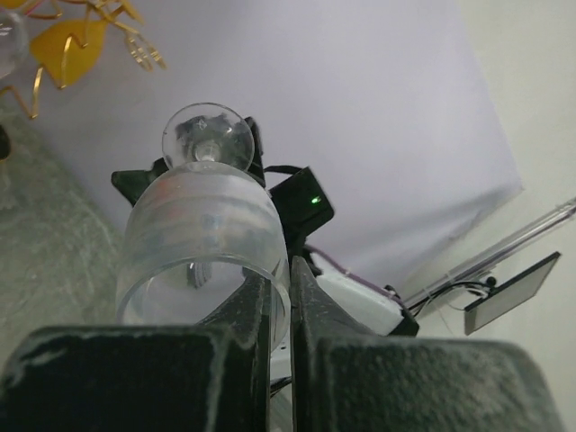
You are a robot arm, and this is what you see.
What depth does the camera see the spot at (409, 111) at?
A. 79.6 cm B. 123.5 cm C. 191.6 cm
A. 79.6 cm
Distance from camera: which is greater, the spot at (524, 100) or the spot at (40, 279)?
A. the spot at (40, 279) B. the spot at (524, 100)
B. the spot at (524, 100)
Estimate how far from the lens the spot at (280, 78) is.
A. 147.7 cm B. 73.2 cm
B. 73.2 cm
